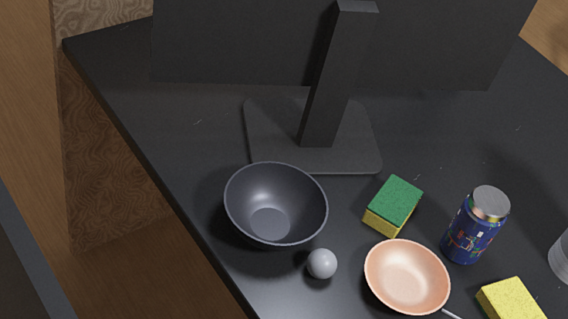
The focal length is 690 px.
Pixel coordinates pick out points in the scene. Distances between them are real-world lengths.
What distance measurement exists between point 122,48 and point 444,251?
0.645 meters

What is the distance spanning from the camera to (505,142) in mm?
1224

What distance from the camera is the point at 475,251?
99.3cm

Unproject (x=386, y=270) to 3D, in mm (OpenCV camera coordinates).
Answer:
(147, 160, 987)

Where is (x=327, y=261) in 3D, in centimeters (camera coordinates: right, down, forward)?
(5.9, 13.9, 93.3)

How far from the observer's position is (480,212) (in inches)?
36.98

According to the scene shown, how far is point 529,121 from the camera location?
127.6cm

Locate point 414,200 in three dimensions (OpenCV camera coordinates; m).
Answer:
(0.197, 0.063, 1.043)

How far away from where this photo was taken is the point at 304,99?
1.186 meters

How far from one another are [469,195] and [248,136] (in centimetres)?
35.7

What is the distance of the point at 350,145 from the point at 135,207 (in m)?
0.750

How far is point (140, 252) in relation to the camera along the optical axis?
5.666 feet

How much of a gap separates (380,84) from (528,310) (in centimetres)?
39.4

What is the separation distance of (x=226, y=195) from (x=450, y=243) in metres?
0.335

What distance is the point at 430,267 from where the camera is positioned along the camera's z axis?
3.249 ft

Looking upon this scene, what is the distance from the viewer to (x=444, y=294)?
3.121 ft

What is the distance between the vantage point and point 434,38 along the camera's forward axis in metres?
1.012
